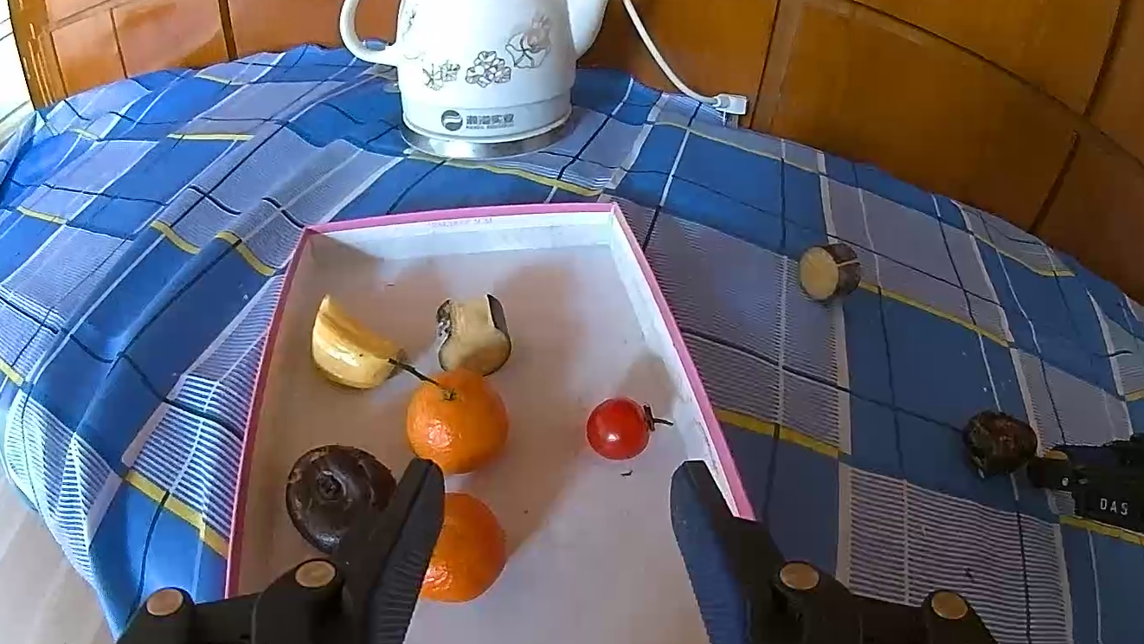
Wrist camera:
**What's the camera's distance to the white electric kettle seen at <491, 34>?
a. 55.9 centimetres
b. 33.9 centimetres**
b. 33.9 centimetres

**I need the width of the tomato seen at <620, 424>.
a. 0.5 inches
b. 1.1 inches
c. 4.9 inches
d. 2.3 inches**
b. 1.1 inches

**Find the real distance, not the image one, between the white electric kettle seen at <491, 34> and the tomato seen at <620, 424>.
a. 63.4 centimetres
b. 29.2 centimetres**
b. 29.2 centimetres

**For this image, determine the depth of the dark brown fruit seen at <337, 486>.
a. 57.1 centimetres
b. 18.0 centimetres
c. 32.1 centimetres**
b. 18.0 centimetres

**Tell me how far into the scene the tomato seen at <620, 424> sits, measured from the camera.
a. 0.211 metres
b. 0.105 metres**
a. 0.211 metres

